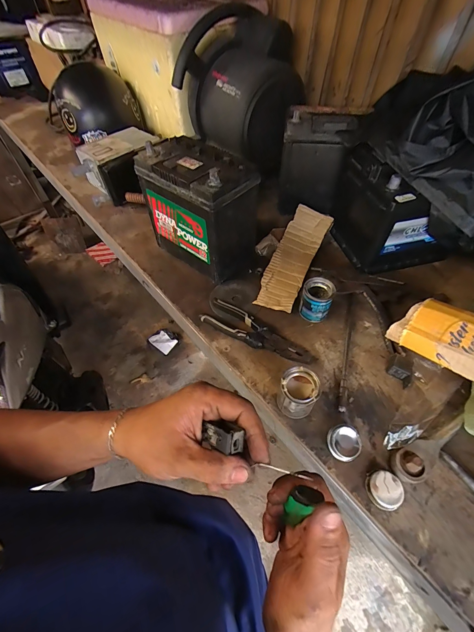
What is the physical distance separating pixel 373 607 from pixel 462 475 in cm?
107.1

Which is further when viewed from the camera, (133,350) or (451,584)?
(133,350)

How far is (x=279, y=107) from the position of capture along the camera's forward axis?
0.709m

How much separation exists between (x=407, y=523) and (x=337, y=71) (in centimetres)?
96.4

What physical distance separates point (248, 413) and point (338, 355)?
0.984 ft

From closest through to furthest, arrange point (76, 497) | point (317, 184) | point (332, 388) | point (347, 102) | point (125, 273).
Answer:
point (76, 497) → point (332, 388) → point (317, 184) → point (347, 102) → point (125, 273)

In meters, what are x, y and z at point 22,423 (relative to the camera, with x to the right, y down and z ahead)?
(-0.228, 0.114, 0.301)

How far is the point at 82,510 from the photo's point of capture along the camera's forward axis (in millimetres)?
300

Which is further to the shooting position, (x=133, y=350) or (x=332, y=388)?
(x=133, y=350)

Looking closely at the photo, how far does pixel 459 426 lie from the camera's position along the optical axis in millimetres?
399

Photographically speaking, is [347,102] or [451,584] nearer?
[451,584]

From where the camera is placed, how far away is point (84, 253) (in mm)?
2128

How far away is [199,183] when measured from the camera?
0.451m

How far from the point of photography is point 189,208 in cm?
48.5

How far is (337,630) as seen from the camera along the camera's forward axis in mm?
986

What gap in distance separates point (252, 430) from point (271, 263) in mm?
439

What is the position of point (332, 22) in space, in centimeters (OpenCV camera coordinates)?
(23.2, -71.6, 69.3)

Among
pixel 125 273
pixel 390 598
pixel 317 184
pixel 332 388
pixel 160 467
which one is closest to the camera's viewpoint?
pixel 160 467

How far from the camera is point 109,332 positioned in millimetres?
1743

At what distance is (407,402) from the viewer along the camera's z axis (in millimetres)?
434

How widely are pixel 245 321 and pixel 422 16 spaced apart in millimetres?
705

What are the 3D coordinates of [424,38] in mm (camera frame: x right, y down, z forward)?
(380, -564, 576)

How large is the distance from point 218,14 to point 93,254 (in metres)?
1.817
